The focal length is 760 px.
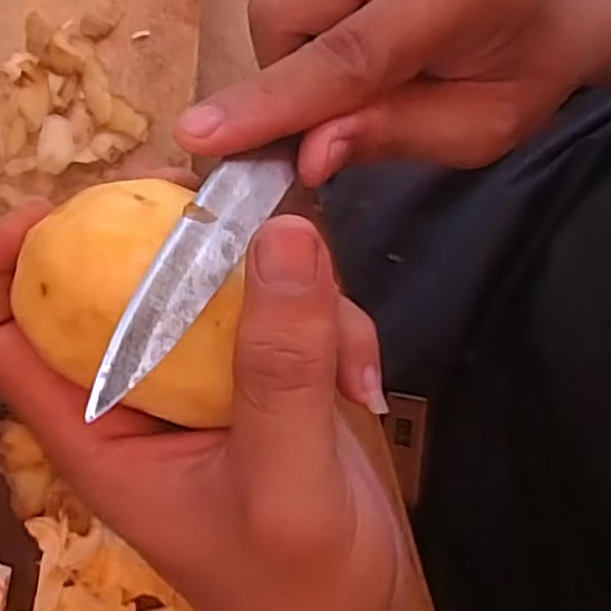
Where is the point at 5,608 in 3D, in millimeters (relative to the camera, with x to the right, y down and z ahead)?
(-102, 100, 260)

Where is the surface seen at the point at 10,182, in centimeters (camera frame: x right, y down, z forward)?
(-10.6, -4.5, 25.8)

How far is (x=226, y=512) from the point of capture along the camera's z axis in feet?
0.572

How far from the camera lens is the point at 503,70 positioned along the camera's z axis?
0.208m

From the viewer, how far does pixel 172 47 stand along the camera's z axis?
0.273m

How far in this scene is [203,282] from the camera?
0.160 metres

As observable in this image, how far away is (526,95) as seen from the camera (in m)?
0.214

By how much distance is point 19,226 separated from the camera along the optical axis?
0.573 ft

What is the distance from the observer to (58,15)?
0.269 meters

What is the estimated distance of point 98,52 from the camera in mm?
269

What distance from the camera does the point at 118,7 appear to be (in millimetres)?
271
